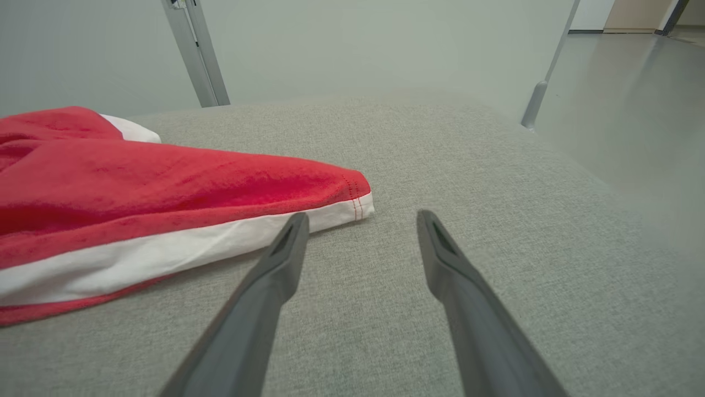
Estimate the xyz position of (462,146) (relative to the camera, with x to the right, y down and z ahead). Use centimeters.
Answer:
(12.3, -5.7, 30.2)

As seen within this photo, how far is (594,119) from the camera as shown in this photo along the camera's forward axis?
55.27 inches

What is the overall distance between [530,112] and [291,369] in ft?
3.509

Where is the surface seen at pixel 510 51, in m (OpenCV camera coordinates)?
(0.463, -0.430, 0.781)

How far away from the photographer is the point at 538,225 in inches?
8.48

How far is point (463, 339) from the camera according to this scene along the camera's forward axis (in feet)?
0.220

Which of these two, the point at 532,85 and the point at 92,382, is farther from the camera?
the point at 532,85

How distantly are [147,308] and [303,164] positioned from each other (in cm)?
13.2

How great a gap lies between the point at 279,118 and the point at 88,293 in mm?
261

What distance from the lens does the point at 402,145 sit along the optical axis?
0.979 feet

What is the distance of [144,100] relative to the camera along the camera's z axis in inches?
25.70

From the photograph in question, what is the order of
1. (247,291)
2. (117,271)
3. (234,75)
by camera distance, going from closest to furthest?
1. (247,291)
2. (117,271)
3. (234,75)

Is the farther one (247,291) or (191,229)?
(191,229)

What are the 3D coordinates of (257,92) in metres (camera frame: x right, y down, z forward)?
(-0.248, -0.278, 0.714)

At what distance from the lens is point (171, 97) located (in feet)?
2.178

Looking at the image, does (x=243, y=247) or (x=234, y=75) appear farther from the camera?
(x=234, y=75)

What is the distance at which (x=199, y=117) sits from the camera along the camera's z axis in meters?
0.366

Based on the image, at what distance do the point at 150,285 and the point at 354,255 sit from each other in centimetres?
13.4

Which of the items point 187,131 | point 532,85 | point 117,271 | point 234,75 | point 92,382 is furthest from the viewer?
point 532,85

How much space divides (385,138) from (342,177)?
0.133 meters

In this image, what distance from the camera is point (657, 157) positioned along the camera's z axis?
3.808ft

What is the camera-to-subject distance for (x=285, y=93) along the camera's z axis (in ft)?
2.385

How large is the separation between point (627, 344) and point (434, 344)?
0.113m
